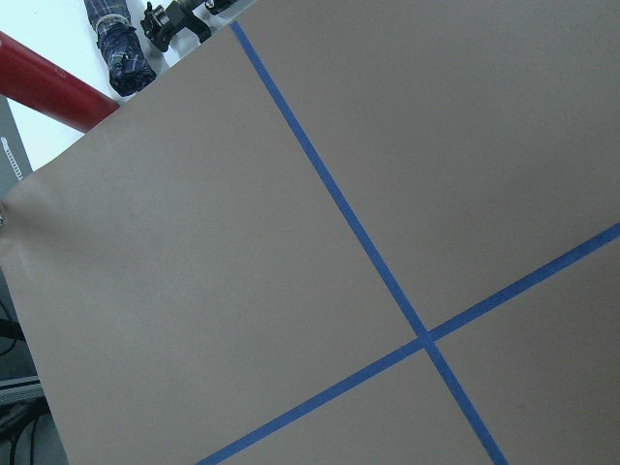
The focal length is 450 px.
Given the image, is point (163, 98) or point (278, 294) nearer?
point (278, 294)

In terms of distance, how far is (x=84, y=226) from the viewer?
1.731 ft

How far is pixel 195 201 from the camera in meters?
0.488

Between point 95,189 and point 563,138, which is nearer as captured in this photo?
point 563,138

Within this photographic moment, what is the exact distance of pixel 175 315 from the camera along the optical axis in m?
0.475

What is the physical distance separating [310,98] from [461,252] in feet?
0.711

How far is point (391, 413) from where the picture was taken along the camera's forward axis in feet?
1.303

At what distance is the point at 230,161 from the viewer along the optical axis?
0.483 meters

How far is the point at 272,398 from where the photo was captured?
43.1 cm

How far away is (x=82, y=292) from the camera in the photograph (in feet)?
1.686

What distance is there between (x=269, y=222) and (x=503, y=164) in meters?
0.226

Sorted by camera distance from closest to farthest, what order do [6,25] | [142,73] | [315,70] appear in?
[315,70] → [142,73] → [6,25]

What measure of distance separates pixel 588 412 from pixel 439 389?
0.114 m

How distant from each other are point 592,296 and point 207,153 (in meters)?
0.390

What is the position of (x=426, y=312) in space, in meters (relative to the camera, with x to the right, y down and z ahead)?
(0.103, 0.069, 0.401)

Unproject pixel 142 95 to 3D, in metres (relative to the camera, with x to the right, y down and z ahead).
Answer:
(-0.197, -0.165, 0.530)

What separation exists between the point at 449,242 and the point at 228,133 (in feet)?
0.849

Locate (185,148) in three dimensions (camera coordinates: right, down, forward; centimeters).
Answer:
(-13.9, -9.6, 50.2)

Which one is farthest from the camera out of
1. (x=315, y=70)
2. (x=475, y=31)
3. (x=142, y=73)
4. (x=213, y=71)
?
(x=142, y=73)

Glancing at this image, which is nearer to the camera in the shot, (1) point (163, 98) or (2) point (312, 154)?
(2) point (312, 154)

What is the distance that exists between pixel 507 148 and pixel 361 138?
0.436 ft

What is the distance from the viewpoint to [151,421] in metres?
0.464

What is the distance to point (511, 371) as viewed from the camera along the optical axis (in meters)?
0.374
